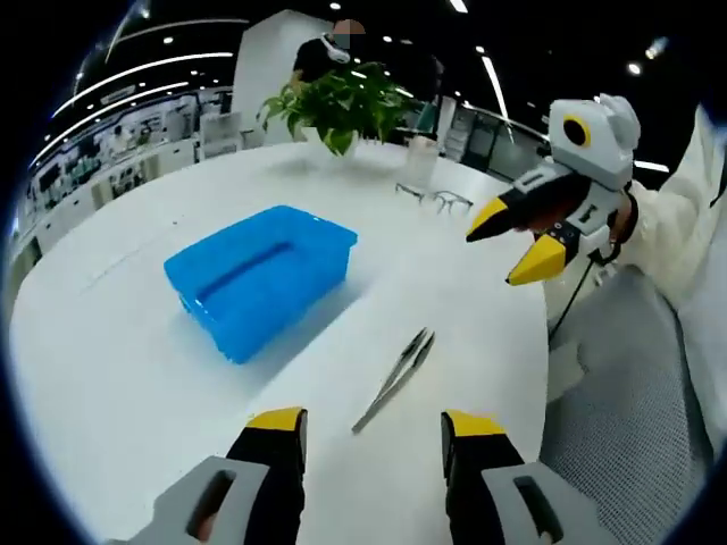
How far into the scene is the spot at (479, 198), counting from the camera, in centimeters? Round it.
70 cm
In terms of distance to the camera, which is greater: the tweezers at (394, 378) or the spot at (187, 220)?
the spot at (187, 220)
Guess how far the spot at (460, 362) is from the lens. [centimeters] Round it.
21 cm
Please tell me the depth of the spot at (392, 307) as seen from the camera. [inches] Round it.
10 in
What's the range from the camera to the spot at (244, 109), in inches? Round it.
81 in
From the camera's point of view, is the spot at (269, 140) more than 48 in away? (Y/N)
Y
